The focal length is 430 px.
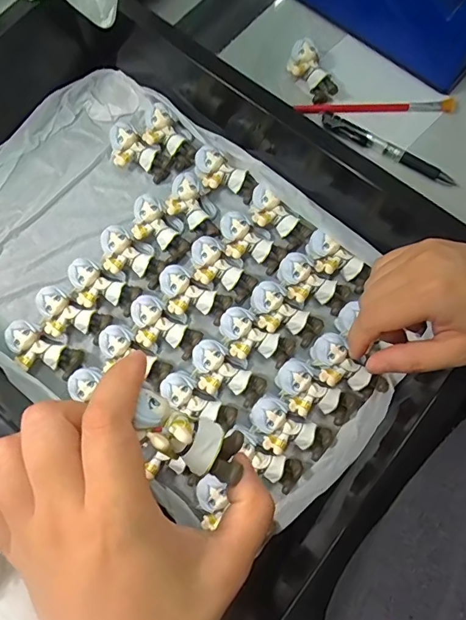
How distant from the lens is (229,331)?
0.346m

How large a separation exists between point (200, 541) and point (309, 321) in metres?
0.220

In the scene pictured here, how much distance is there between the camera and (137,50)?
1.352 ft

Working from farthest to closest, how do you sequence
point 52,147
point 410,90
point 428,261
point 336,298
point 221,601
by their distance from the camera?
1. point 410,90
2. point 52,147
3. point 336,298
4. point 428,261
5. point 221,601

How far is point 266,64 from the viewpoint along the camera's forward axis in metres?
0.443

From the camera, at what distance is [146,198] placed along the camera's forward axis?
0.368m

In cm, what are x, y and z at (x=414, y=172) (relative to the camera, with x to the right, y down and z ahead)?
(17.4, -13.2, 41.2)

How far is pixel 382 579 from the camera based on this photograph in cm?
20.6

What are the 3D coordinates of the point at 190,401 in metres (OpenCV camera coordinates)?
(-0.033, 0.071, 0.333)

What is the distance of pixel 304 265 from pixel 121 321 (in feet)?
0.533

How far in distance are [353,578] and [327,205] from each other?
27.0 centimetres

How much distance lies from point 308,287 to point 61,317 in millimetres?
202

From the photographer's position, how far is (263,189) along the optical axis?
1.211 ft

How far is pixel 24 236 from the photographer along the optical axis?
0.383 meters

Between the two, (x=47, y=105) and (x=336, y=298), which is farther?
(x=47, y=105)

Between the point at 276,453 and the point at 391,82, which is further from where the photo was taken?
the point at 391,82

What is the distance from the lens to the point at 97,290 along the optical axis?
35.3cm

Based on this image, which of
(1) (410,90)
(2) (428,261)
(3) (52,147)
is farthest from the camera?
(1) (410,90)

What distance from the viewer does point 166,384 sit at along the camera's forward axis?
0.332 metres

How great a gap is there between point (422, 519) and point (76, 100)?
43.9 centimetres

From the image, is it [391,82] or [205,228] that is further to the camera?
[391,82]

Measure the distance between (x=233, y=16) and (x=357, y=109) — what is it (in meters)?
0.163

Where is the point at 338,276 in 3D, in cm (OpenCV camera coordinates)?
(9.1, -2.9, 37.2)
